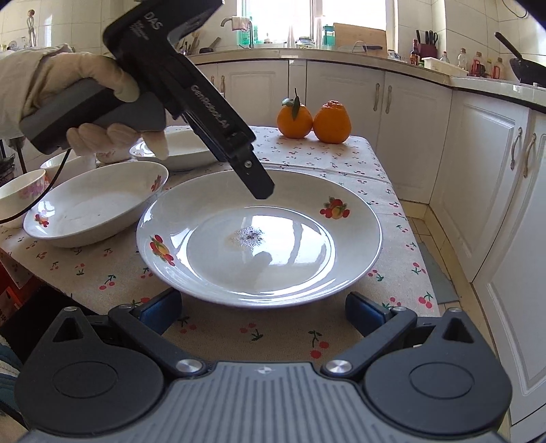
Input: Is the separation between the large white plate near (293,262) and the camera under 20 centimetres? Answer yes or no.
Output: yes
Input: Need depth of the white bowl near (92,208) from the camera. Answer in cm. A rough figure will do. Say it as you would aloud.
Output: twenty-five centimetres
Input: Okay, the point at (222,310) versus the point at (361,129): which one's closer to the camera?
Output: the point at (222,310)
